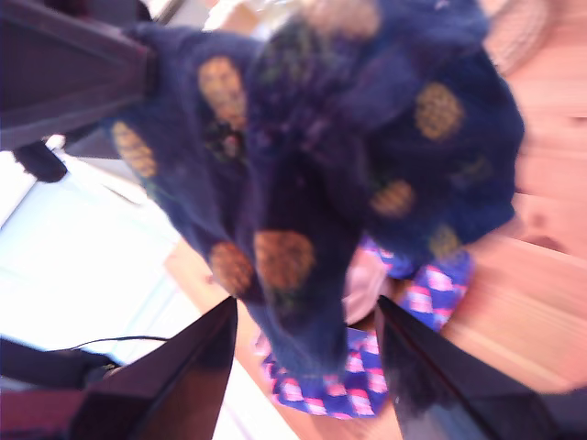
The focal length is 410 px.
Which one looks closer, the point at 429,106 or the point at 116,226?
the point at 429,106

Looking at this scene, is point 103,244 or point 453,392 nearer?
point 453,392

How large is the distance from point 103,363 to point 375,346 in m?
0.324

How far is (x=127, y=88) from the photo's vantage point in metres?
0.100

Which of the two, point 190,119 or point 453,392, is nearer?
point 453,392

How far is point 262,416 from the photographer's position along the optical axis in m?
0.465

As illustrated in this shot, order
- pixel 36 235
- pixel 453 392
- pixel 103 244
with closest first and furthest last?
pixel 453 392, pixel 36 235, pixel 103 244

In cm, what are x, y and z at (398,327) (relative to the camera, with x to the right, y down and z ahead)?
(2.6, 2.7, 10.8)

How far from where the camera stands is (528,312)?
1.118 feet

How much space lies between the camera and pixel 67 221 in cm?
186.9

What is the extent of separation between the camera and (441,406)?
0.085m

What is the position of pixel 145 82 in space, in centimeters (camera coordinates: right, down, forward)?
(-3.7, -3.4, 10.0)

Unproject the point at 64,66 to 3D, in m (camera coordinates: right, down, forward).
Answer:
(-0.059, -0.039, 0.105)

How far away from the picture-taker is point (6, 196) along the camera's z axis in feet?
5.617

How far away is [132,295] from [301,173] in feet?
7.257

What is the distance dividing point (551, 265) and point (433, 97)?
1.063ft

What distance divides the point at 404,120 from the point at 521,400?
0.056 m

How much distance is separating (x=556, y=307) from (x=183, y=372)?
33.4cm

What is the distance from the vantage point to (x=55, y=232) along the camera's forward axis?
185.0cm

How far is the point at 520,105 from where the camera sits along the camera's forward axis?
1.500 feet

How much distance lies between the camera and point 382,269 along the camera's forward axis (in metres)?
0.432

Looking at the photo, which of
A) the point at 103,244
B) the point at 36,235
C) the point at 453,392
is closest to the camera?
the point at 453,392

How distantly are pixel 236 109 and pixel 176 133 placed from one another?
18mm
